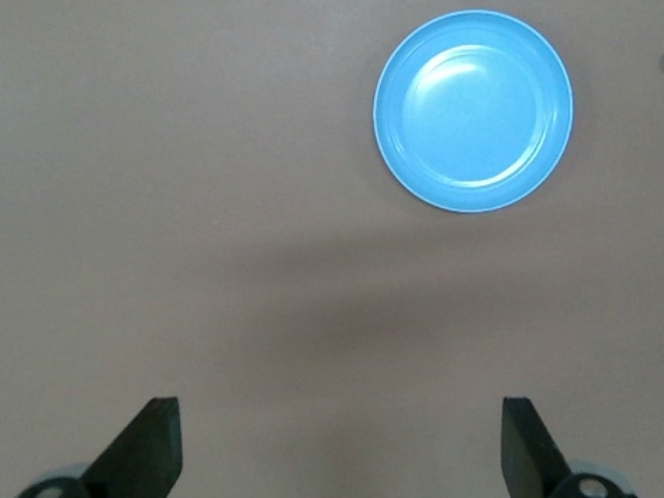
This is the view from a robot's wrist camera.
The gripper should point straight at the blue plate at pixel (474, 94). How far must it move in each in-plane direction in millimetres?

right: 107 mm, up: 136 mm

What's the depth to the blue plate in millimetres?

approx. 546 mm

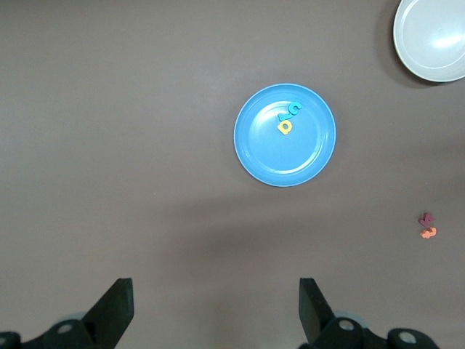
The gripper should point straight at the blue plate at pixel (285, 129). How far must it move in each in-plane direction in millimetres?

right: 108 mm, up: 123 mm

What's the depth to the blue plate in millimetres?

approx. 552 mm

